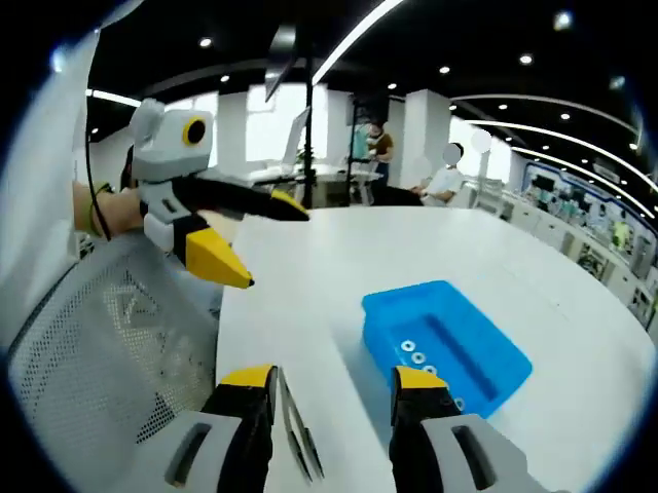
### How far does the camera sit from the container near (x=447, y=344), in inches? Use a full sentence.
Relative to the camera, the container near (x=447, y=344) sits at a depth of 8.5 inches.

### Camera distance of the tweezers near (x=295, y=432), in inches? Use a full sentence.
From the lens, the tweezers near (x=295, y=432) is about 5.3 inches away.

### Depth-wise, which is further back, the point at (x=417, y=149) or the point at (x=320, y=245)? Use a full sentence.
Of the two, the point at (x=417, y=149) and the point at (x=320, y=245), the farther is the point at (x=417, y=149).

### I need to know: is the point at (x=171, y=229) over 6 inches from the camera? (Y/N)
N

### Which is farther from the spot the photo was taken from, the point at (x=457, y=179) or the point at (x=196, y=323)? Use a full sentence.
Of the point at (x=457, y=179) and the point at (x=196, y=323), the one with the larger depth is the point at (x=457, y=179).

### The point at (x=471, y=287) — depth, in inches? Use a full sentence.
From the viewpoint of this photo, the point at (x=471, y=287) is 13.0 inches away.

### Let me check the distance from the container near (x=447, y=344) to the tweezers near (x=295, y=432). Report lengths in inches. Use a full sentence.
From the container near (x=447, y=344) to the tweezers near (x=295, y=432) it is 7.4 inches.

